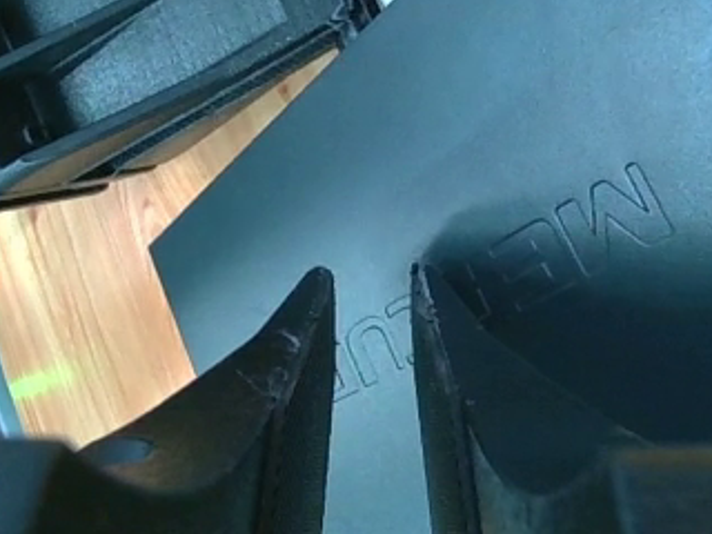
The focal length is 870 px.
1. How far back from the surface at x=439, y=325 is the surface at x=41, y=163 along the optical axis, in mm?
62 mm farther.
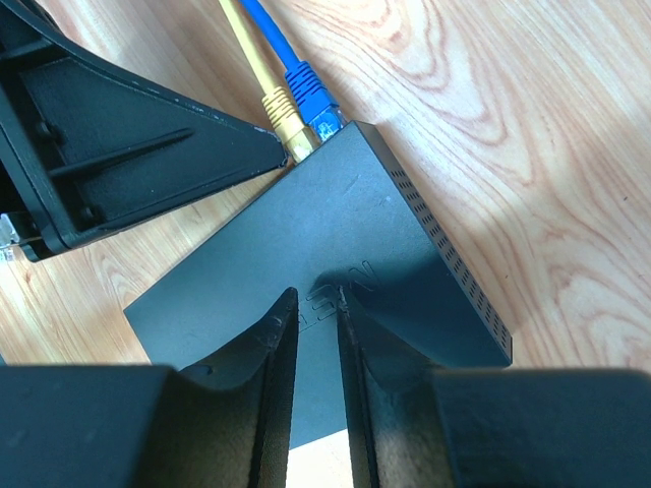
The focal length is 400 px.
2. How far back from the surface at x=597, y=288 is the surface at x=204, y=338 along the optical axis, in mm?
49 mm farther.
